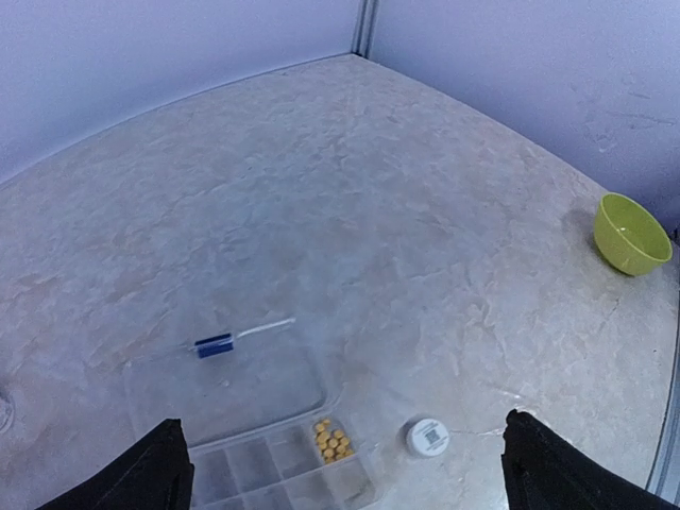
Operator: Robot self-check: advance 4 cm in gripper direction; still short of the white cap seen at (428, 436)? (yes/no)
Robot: Yes
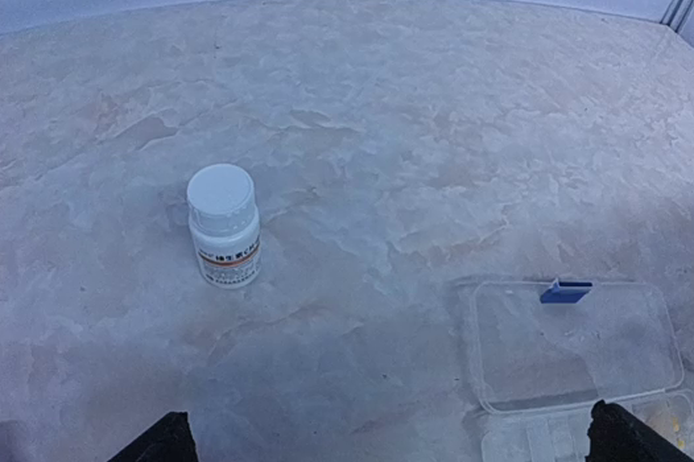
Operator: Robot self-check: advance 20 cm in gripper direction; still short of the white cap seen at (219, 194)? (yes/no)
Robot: No
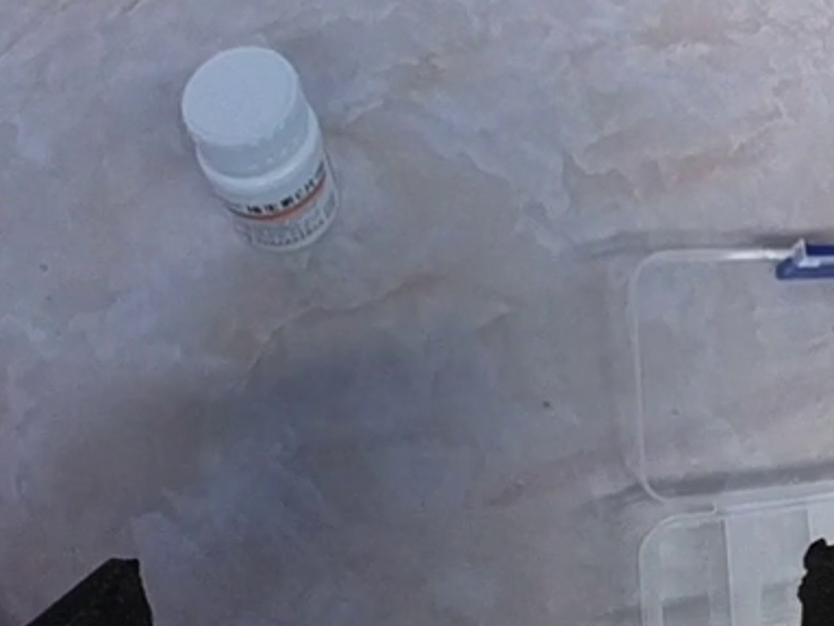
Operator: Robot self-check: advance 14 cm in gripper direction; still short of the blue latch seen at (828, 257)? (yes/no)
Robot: No
